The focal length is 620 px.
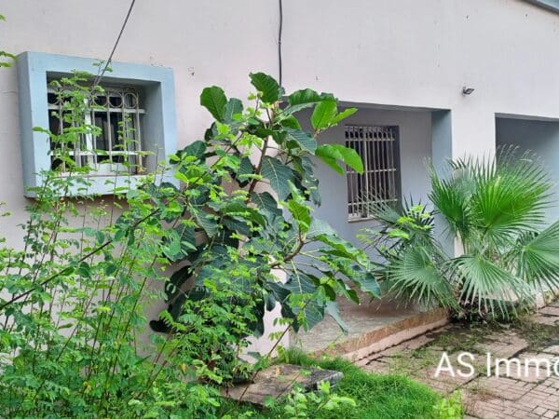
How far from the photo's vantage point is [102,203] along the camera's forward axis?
3.69m

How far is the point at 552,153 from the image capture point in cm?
945

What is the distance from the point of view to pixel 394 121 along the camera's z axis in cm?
926

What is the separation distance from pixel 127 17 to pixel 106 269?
2147 millimetres

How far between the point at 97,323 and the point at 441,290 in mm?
4042

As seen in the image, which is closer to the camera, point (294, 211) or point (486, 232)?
point (294, 211)

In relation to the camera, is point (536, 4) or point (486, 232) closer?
point (486, 232)

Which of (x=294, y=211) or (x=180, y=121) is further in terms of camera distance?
(x=180, y=121)

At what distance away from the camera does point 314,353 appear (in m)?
5.17

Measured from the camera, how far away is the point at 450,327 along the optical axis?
260 inches

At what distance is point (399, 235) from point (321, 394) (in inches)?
43.2

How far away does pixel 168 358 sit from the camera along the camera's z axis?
283cm

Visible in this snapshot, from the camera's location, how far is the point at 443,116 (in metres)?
6.77

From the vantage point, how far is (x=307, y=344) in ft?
18.0

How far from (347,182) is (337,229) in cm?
69

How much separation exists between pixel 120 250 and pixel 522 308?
4.91 m

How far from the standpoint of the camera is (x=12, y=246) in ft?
11.4

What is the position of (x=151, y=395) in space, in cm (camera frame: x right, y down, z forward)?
(-54, 78, 262)

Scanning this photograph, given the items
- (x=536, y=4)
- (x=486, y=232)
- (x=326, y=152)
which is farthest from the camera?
(x=536, y=4)

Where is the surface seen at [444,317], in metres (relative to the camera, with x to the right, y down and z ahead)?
(1.79, 1.17, 6.68)

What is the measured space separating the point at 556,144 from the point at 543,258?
4.12m

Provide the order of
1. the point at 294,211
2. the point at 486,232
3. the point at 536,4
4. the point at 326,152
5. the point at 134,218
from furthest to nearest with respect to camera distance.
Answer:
the point at 536,4
the point at 486,232
the point at 326,152
the point at 294,211
the point at 134,218

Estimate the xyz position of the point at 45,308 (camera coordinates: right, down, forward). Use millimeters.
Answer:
(-1272, 539, 3381)
